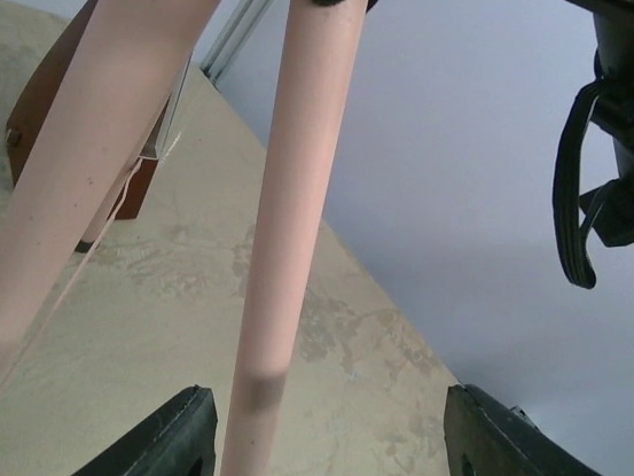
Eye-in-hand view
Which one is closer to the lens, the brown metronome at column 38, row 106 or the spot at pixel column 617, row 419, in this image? the brown metronome at column 38, row 106
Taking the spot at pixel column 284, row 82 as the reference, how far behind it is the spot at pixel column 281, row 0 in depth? 62.5 centimetres
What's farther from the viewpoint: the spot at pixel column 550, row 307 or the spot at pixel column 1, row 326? the spot at pixel column 550, row 307
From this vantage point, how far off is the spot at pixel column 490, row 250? 61.3 centimetres
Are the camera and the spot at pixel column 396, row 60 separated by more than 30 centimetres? yep
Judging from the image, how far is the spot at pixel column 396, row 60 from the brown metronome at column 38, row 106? 46.4 centimetres
